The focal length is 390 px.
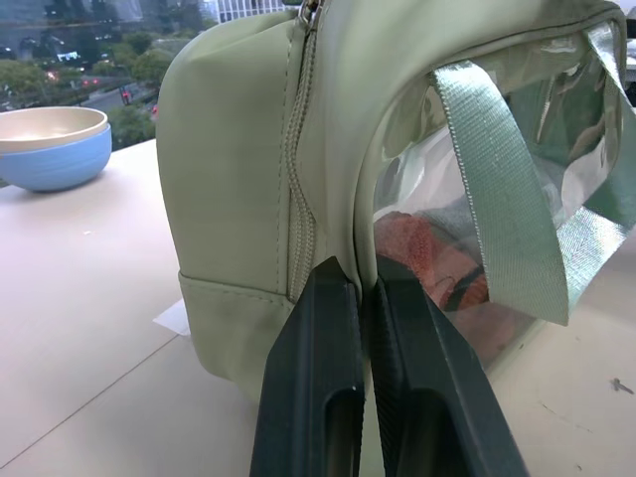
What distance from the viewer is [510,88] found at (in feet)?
0.388

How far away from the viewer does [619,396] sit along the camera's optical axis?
0.174m

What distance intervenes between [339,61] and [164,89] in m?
0.063

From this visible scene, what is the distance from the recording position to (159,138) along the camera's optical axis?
0.411ft

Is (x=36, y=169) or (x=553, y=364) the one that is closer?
(x=553, y=364)

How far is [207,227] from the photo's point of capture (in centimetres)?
13.2

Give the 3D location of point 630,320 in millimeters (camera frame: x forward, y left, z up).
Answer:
(211, -171, -45)

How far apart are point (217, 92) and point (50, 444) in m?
0.176

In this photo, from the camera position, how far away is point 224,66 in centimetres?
11.0

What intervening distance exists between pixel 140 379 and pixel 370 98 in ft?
0.634

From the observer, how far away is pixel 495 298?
0.120 meters

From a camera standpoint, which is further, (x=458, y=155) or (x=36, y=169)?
(x=36, y=169)

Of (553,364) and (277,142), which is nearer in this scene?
(277,142)

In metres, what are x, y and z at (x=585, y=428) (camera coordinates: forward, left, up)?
(0.162, -0.113, -0.080)

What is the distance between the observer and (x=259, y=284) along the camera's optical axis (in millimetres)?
132

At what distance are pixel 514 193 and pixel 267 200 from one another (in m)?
0.069

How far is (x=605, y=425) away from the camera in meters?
0.163

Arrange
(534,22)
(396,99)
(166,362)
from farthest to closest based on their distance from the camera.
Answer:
(166,362)
(534,22)
(396,99)

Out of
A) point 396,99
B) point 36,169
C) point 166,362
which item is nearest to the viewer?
point 396,99

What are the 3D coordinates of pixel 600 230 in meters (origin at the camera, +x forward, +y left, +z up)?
(0.155, -0.114, 0.004)

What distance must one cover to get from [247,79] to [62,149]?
386 millimetres

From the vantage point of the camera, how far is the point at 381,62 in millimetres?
82

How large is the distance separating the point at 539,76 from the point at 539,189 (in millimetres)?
50
